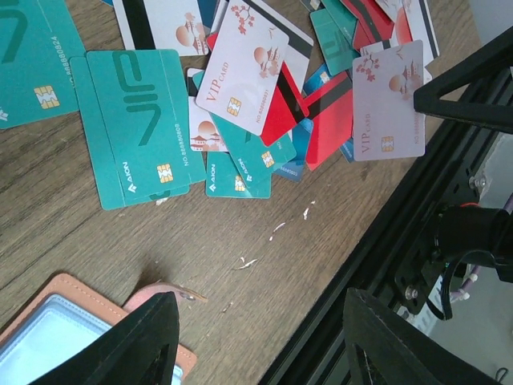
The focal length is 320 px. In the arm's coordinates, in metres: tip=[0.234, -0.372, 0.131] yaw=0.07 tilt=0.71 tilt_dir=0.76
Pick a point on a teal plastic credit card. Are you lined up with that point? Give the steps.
Teal plastic credit card: pixel (255, 160)
Spot straight below the gripper: (154, 251)
Error right in the picture ≈ 0.073 m
Error up in the picture ≈ 0.061 m
Picture right, in the arm's axes = (cos(yaw), sin(yaw)) = (cos(0.07), sin(0.07)) = (0.998, 0.070)
Picture up, in the arm's axes = (-sin(yaw), cos(yaw)) = (-0.070, 0.998)
Move = error right × picture right + error up × picture up = 0.073 × (0.998, 0.070) + 0.061 × (-0.070, 0.998) = (0.069, 0.066) m
New position = tip + move = (0.234, -0.372) + (0.069, 0.066) = (0.303, -0.306) m
Distance to move = √(0.069² + 0.066²) = 0.095 m
Lined up (within 0.02 m)? 0.095 ≥ 0.02, so no
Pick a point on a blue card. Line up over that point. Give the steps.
Blue card: pixel (291, 170)
Spot straight below the gripper: (154, 251)
Error right in the picture ≈ 0.108 m
Error up in the picture ≈ 0.055 m
Picture right, in the arm's axes = (cos(yaw), sin(yaw)) = (cos(0.07), sin(0.07)) = (0.998, 0.070)
Picture up, in the arm's axes = (-sin(yaw), cos(yaw)) = (-0.070, 0.998)
Move = error right × picture right + error up × picture up = 0.108 × (0.998, 0.070) + 0.055 × (-0.070, 0.998) = (0.104, 0.062) m
New position = tip + move = (0.234, -0.372) + (0.104, 0.062) = (0.338, -0.310) m
Distance to move = √(0.104² + 0.062²) = 0.121 m
Lined up already (within 0.02 m)? 0.121 ≥ 0.02, so no
